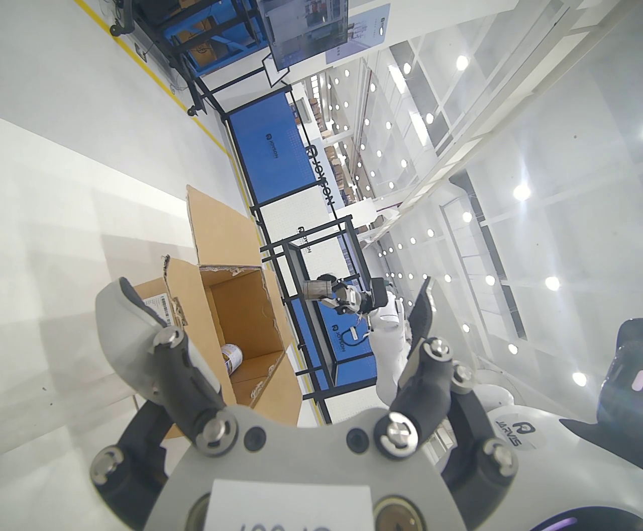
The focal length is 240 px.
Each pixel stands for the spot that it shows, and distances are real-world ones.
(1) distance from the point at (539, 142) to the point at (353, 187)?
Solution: approx. 11.0 ft
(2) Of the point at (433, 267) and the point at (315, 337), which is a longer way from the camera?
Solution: the point at (433, 267)
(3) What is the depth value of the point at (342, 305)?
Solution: approx. 2.1 ft
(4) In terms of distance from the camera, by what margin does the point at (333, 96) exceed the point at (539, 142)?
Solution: approx. 5.0 ft
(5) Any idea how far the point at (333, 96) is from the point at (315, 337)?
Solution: approx. 17.7 ft
